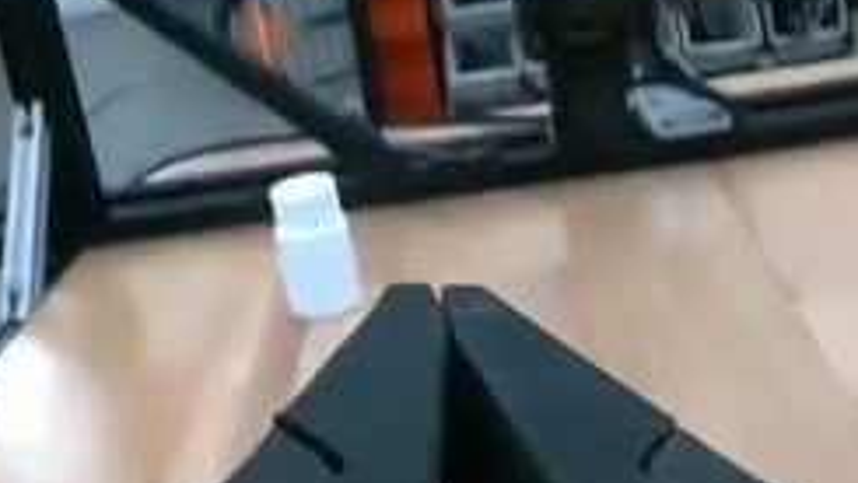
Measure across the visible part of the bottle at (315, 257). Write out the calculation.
Actual size ≈ 7.7 cm
Edge pixels: (300, 177), (328, 318)
Size in pixels = sqrt((328 - 300)^2 + (318 - 177)^2) = 144 px
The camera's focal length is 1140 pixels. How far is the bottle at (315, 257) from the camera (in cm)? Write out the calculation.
Depth = focal length * actual size / size in pixels = 1140 * 7.7 / 144 = 61.0 cm
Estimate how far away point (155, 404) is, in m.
0.549
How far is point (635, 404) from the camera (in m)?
0.078
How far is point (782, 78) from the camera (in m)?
0.811
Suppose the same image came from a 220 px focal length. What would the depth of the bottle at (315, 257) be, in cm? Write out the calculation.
Depth = focal length * actual size / size in pixels = 220 * 7.7 / 144 = 11.8 cm
